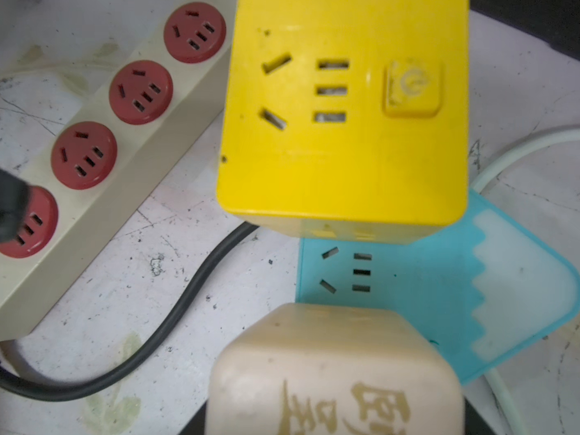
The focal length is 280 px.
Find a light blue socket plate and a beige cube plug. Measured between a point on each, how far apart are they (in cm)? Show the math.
Light blue socket plate: pixel (483, 288), depth ≈ 11.9 cm
Beige cube plug: pixel (335, 396), depth ≈ 5.7 cm
Offset in the image plane ≈ 6.6 cm
Depth offset = 11.9 - 5.7 = 6.2 cm
Distance = sqrt(offset in the image plane^2 + depth offset^2) = sqrt(6.6^2 + 6.2^2) = 9.1 cm
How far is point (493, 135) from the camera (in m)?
0.17
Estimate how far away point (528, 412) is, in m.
0.15
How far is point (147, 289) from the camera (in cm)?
16.9
